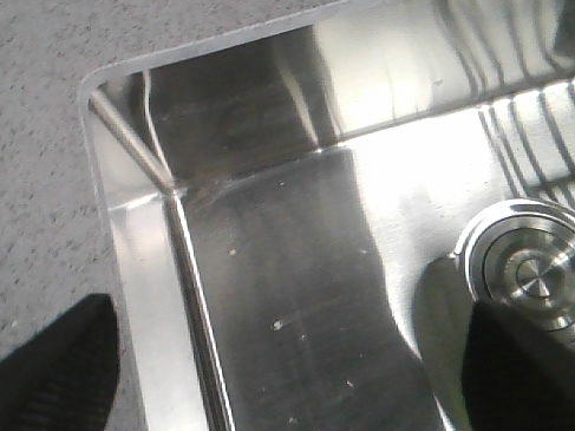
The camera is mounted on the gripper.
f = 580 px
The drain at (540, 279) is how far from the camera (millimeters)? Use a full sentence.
Measured from the camera, the drain at (540, 279) is 502 millimeters away.
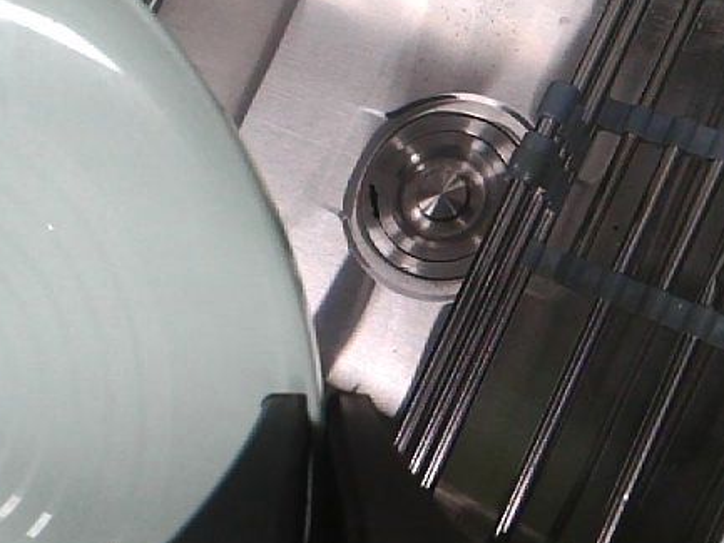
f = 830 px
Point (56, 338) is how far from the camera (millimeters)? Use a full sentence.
Measured from the camera, point (56, 338) is 153 millimeters away.
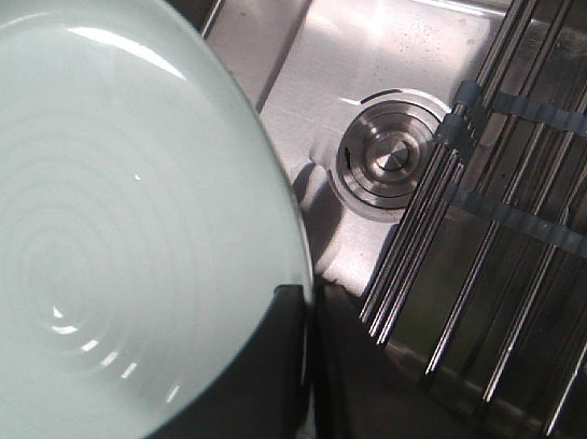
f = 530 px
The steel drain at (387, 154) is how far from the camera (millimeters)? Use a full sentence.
Measured from the camera, the steel drain at (387, 154) is 509 millimeters away.
